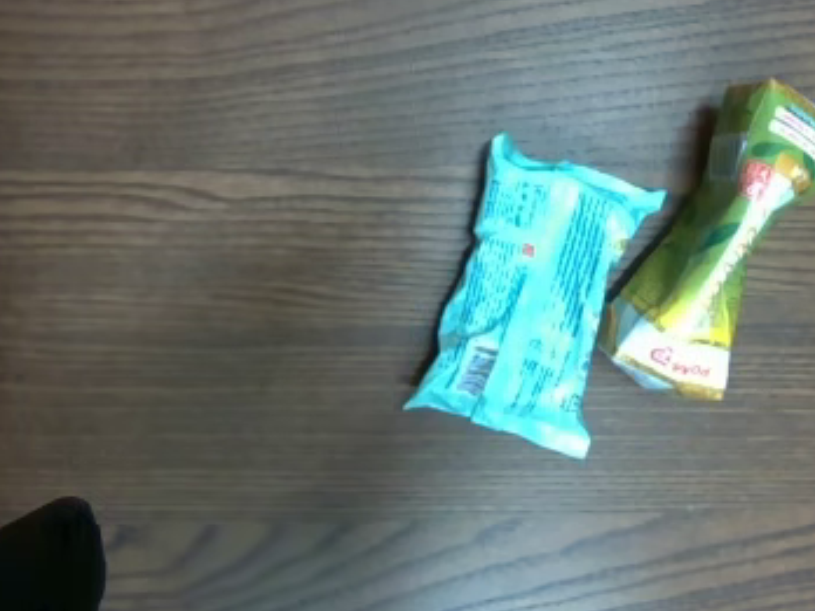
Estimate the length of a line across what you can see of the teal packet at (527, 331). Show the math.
True size ~ 12.0 cm
Edges: (496, 428), (582, 168)
Apparent size = sqrt((582 - 496)**2 + (428 - 168)**2) = 274 px
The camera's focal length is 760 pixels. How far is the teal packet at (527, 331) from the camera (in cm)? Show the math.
Depth = focal length * true size / apparent size = 760 * 12.0 / 274 = 33.3 cm
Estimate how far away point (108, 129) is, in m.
0.339
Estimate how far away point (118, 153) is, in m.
0.339
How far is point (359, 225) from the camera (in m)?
0.348
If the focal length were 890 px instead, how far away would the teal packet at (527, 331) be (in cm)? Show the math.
Depth = focal length * true size / apparent size = 890 * 12.0 / 274 = 39.0 cm
